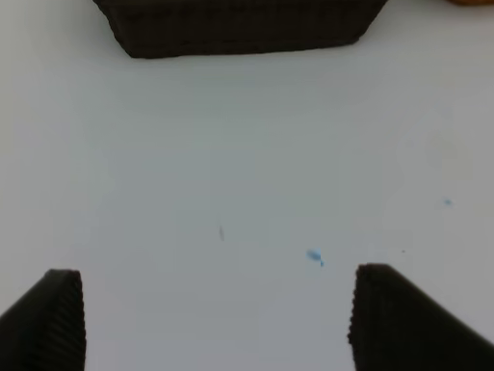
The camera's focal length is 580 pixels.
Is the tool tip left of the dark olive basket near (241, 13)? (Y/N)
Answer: Y.
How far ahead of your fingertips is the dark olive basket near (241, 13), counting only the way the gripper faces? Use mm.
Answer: 404
